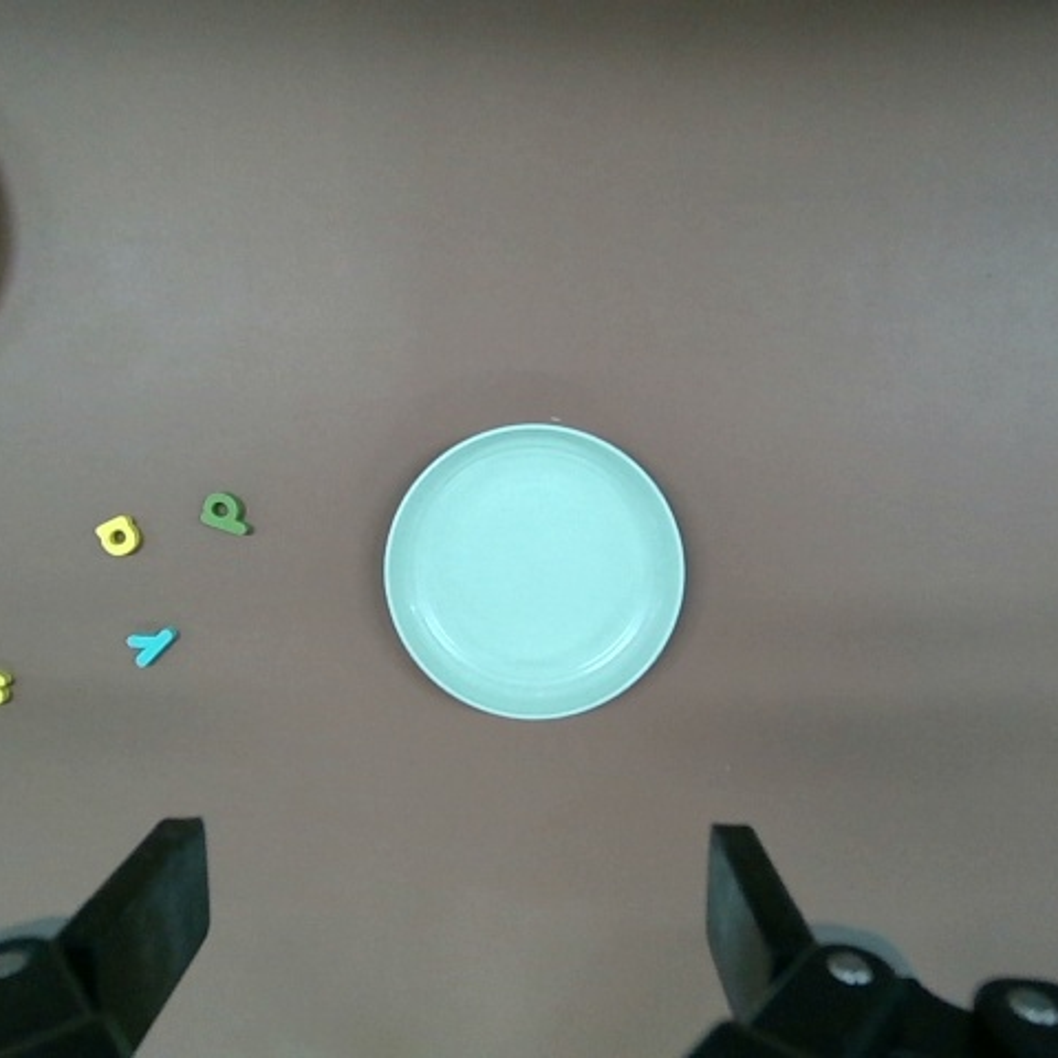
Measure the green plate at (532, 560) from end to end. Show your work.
True span ~ 19.9 cm
Edges: (429, 676), (638, 467)
Span in the image = sqrt((638 - 429)**2 + (676 - 467)**2) = 296 px
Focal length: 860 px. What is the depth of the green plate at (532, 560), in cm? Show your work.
Distance = focal length * true span / span in the image = 860 * 19.9 / 296 = 57.8 cm
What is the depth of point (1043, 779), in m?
0.599
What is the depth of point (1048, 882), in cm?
60.8
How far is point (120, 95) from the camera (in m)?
0.557
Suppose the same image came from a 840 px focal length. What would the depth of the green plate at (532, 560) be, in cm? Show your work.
Distance = focal length * true span / span in the image = 840 * 19.9 / 296 = 56.5 cm
